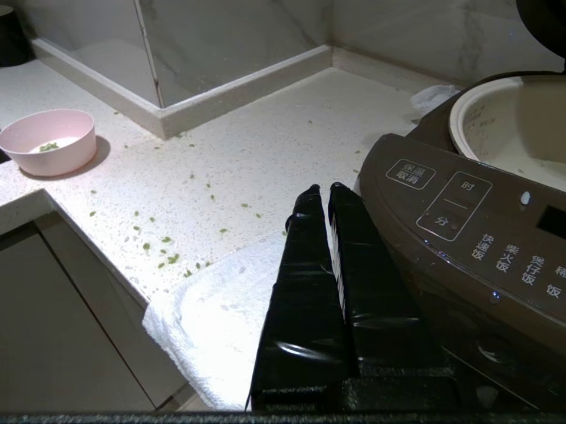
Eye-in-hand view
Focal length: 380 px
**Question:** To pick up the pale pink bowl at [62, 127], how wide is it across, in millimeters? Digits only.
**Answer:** 119

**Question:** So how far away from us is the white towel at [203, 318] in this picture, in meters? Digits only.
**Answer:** 0.346

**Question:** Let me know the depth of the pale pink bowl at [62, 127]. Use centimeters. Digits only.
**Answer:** 56.5

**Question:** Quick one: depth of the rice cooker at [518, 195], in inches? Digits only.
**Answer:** 6.9

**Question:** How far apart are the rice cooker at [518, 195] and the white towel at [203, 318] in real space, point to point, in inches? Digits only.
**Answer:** 10.9

